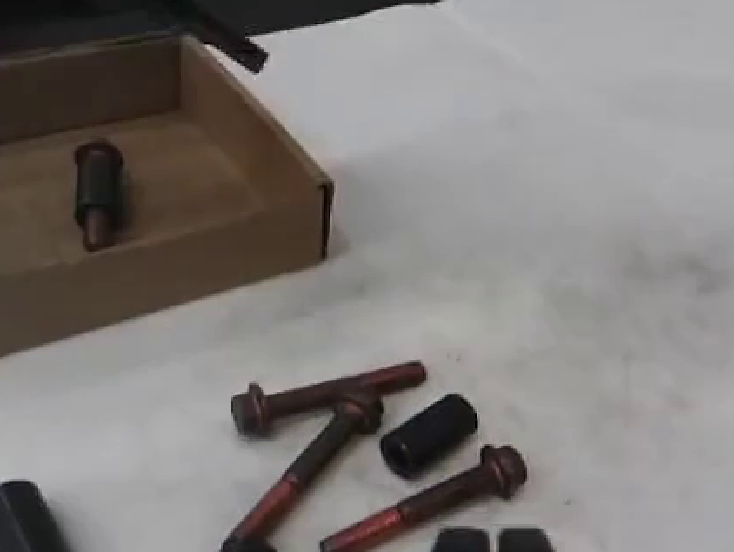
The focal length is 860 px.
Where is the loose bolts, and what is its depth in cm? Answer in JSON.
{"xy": [421, 502], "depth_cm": 28.2}
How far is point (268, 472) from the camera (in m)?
0.296
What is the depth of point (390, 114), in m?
0.493
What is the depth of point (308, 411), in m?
0.313
